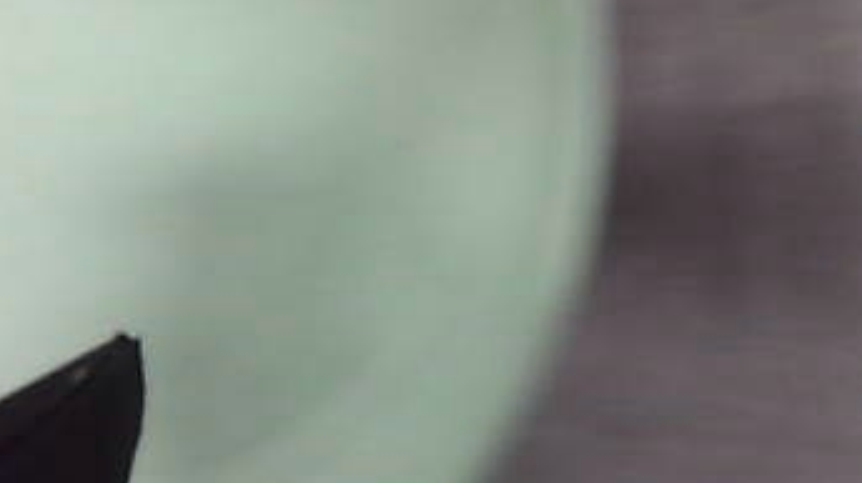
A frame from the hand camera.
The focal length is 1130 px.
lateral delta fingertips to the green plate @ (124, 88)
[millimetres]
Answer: Estimate: 72 millimetres left.
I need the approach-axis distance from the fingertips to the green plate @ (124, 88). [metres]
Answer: About 0.09 metres along the axis.
